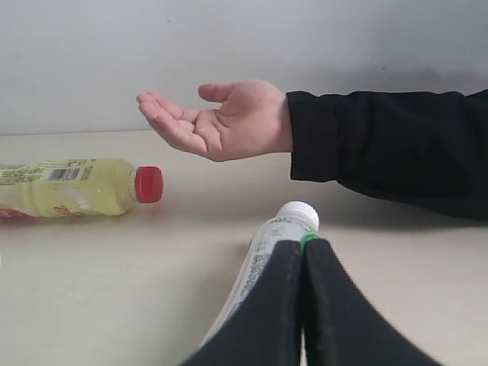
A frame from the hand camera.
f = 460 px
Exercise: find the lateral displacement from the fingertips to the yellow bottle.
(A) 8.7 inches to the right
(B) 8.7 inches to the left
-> B
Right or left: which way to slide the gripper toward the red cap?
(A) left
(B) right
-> A
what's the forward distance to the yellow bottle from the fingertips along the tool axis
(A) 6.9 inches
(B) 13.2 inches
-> B
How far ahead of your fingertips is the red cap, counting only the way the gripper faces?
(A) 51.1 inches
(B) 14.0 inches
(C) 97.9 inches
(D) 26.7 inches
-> B
